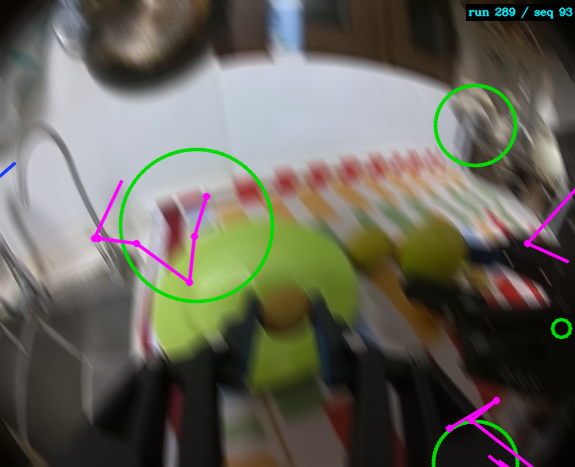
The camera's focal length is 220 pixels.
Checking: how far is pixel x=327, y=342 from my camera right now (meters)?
I'd say 0.078 metres.
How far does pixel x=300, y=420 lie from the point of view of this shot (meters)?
Estimated at 0.135 metres.
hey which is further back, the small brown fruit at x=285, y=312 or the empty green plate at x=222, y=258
The empty green plate is deeper.
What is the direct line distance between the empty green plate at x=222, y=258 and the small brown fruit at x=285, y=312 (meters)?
It's about 0.188 metres.
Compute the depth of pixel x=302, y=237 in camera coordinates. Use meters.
Somewhere near 0.279 metres.
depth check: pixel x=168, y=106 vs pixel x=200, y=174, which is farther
The farther one is pixel x=200, y=174.
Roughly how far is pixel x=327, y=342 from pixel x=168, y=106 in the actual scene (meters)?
Looks like 0.360 metres.
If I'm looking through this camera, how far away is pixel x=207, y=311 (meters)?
Maybe 0.215 metres.
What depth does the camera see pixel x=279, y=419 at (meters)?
0.136 metres.
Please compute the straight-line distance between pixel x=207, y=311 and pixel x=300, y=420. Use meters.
Approximately 0.141 metres.
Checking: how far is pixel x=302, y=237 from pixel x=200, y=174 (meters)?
That's roughly 0.212 metres.
